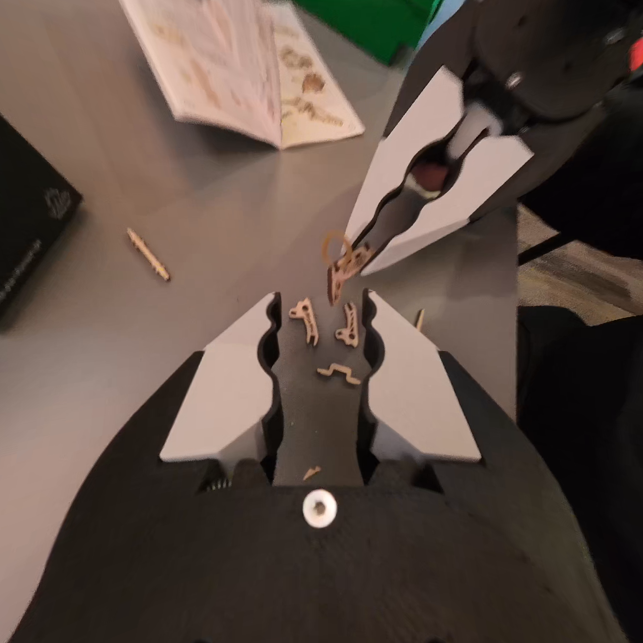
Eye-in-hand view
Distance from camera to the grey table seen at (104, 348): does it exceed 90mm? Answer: Yep
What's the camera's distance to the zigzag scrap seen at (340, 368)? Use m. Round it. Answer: Close to 0.19m.
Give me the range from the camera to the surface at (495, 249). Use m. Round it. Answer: Depth: 0.27m.
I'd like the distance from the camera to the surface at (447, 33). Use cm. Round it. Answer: Looks like 13cm.
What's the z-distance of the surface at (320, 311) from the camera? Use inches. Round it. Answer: Roughly 8in.
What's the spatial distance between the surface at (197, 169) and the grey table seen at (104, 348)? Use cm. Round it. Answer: Roughly 14cm.
